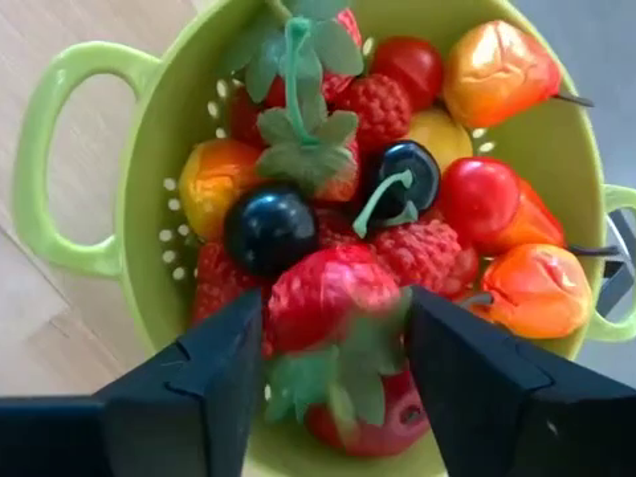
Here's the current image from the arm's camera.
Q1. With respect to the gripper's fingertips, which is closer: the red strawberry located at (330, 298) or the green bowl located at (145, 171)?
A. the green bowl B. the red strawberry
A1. B. the red strawberry

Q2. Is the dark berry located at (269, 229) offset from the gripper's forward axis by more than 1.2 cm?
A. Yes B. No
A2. A. Yes

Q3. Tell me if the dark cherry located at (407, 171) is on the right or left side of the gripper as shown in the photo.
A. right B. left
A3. A. right

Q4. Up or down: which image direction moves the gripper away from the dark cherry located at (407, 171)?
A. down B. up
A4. A. down

